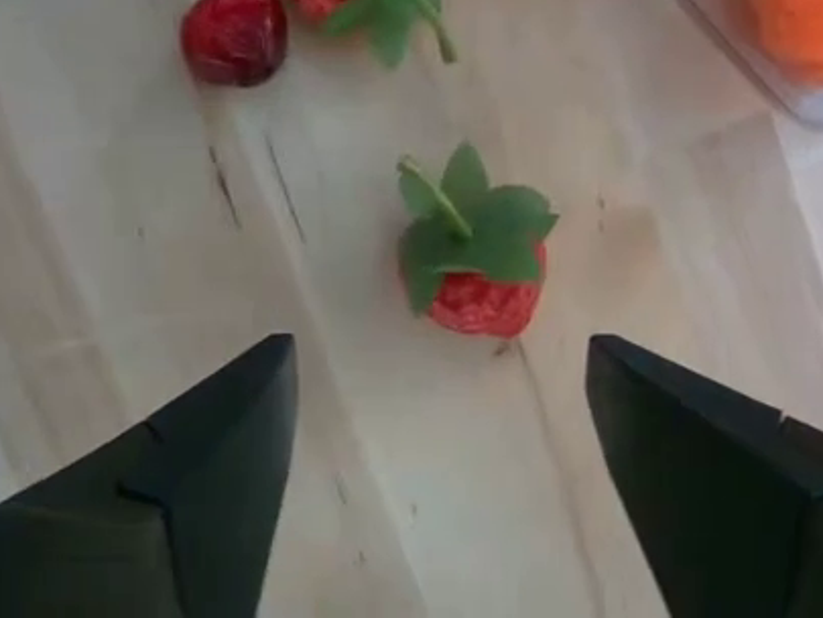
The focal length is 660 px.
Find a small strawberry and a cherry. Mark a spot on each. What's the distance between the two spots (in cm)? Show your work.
Small strawberry: pixel (476, 273), depth ≈ 13.0 cm
Cherry: pixel (234, 35), depth ≈ 13.0 cm
Difference in the image plane ≈ 6.7 cm
Depth difference = 13.0 − 13.0 = 0.0 cm
Straight-line distance = √(difference in the image plane² + depth difference²) = √(6.7² + 0.0²) = 6.7 cm
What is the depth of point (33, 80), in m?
0.139
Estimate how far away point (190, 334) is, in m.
0.146
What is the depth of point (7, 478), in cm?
13.9
